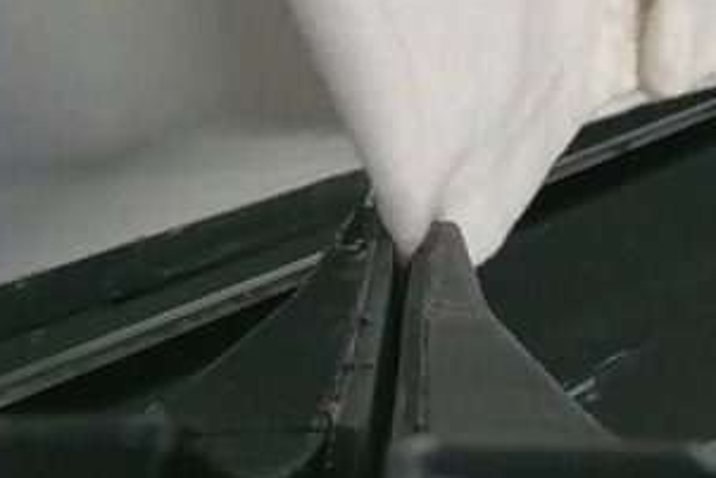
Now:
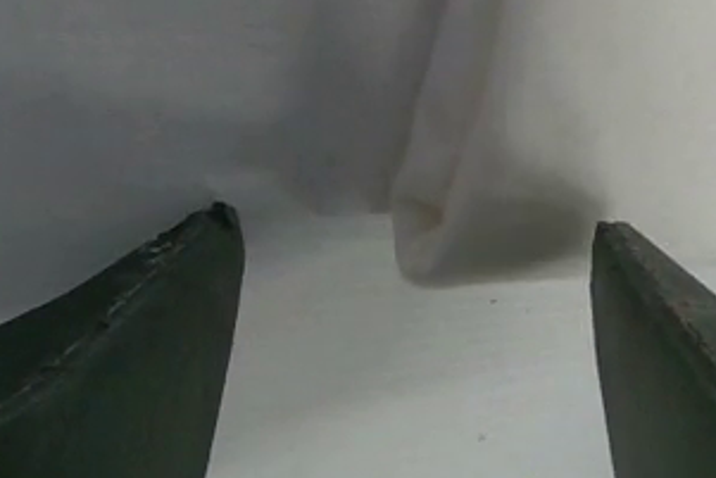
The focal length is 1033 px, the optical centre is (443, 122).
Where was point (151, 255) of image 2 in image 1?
on the gripper
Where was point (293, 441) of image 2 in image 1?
out of view
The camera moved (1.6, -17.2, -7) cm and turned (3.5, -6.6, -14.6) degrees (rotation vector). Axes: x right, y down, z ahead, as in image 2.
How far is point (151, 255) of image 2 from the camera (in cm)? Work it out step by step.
In image 1: it moves with the camera, so can't triangulate
Estimated depth ≈ 12.2 cm
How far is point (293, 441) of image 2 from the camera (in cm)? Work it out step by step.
In image 1: out of view, so can't triangulate
Estimated depth ≈ 18.1 cm
